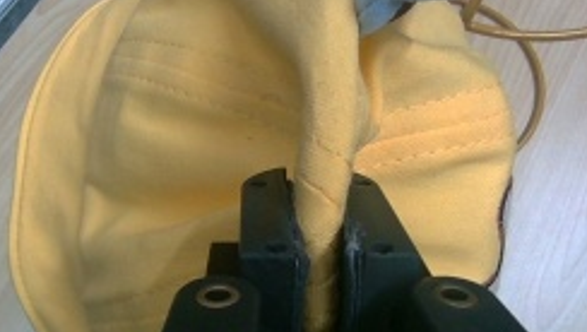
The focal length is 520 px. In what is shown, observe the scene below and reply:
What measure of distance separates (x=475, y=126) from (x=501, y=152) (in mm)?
11

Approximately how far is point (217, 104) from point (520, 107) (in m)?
0.320

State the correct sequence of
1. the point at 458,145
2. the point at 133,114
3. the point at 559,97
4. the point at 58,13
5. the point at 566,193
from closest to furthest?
the point at 458,145
the point at 133,114
the point at 566,193
the point at 559,97
the point at 58,13

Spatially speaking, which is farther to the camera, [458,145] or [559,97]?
[559,97]

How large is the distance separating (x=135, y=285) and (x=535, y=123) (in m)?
0.344

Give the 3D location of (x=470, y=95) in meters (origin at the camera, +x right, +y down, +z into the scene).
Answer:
(0.049, -0.020, 0.151)

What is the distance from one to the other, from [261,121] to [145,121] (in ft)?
0.134

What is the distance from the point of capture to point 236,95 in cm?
15.7

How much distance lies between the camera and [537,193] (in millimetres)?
389

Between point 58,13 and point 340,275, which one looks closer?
point 340,275

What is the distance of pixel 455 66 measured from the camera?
152 mm

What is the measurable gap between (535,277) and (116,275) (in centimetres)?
30.6

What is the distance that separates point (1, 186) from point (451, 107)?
14.46 inches

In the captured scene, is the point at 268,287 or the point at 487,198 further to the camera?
the point at 487,198

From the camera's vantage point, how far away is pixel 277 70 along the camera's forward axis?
0.141 m

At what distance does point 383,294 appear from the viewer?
0.264 ft

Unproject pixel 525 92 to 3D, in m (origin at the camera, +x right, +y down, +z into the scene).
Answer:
(0.177, -0.056, 0.417)

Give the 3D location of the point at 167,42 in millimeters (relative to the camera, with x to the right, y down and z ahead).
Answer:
(-41, -40, 168)

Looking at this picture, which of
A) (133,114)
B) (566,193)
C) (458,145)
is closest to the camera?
(458,145)

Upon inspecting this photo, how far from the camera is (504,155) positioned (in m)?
0.153

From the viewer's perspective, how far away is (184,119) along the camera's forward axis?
16.4 centimetres

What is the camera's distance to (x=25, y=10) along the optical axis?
120.7 centimetres

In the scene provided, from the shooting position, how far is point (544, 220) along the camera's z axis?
382 millimetres
